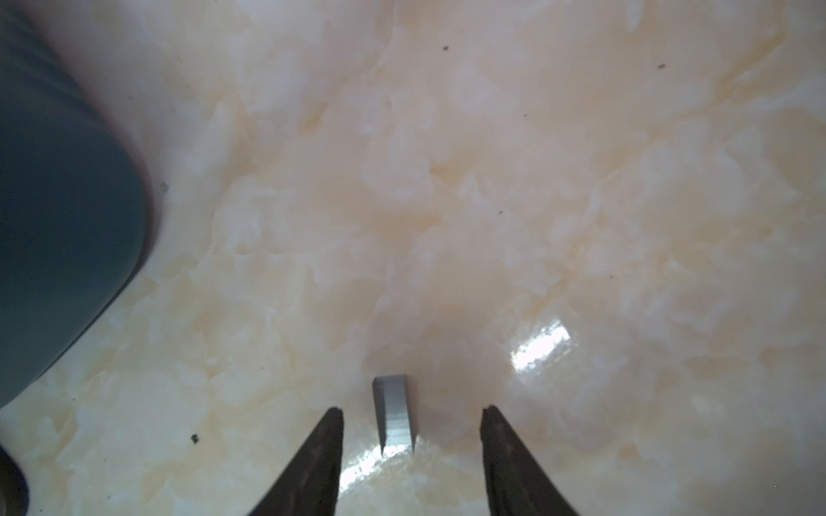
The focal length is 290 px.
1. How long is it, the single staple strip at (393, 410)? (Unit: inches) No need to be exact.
1 in
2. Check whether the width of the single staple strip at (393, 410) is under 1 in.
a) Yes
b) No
a
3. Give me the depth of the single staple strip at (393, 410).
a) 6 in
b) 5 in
b
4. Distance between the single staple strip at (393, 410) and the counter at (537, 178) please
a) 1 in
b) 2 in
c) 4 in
c
